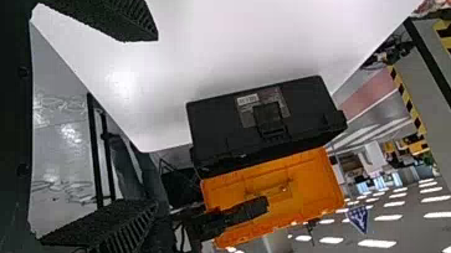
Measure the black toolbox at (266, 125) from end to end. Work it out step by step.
Real size ≈ 32.7 cm
Opposite edges: (193, 141), (337, 110)
Size in pixels = √((337 - 193)² + (141 - 110)²) = 147 px
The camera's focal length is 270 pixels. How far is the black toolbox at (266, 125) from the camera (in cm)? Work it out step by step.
Distance = focal length × real size / size in pixels = 270 × 32.7 / 147 = 60.1 cm
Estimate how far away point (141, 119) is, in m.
0.610
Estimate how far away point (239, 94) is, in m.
0.615
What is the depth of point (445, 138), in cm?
236.1
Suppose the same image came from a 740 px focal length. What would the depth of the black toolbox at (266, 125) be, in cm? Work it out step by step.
Distance = focal length × real size / size in pixels = 740 × 32.7 / 147 = 164.6 cm
